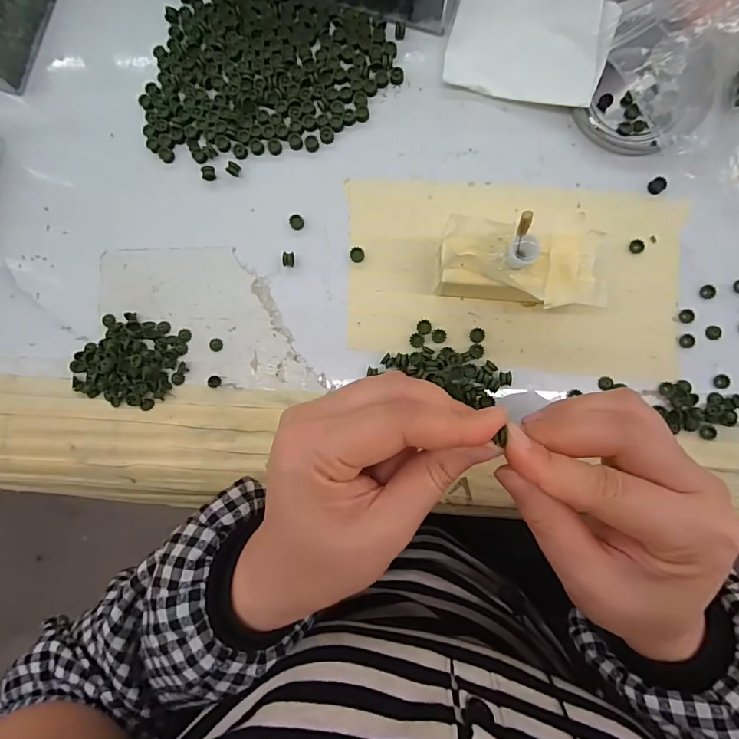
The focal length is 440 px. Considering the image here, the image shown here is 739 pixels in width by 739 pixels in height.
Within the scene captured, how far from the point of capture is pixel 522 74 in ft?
0.863

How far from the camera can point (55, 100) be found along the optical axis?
29.5cm

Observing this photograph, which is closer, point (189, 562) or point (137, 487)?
point (189, 562)

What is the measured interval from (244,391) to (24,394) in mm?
143

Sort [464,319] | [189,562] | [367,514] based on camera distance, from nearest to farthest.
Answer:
[367,514], [189,562], [464,319]

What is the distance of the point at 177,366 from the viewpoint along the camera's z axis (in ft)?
0.905

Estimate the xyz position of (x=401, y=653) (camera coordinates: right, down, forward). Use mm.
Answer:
(15, 138, 212)

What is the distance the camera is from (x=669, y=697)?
20.2cm

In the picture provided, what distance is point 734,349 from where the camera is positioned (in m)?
0.251

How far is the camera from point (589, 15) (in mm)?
246

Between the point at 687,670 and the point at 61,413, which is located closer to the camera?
the point at 687,670

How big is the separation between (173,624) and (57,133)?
1.026ft

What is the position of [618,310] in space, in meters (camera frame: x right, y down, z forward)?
(0.147, -0.035, 0.258)

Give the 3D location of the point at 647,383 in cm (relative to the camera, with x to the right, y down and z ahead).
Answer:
(16.2, 0.8, 25.4)

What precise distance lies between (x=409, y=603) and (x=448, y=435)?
0.630 ft

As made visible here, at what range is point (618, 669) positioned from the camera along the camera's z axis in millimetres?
220

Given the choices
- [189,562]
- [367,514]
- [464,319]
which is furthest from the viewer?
[464,319]

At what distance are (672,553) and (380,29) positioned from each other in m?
0.322

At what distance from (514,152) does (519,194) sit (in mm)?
26

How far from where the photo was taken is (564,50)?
25.4 cm

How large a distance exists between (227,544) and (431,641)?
11.6 centimetres

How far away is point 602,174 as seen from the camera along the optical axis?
0.262 meters
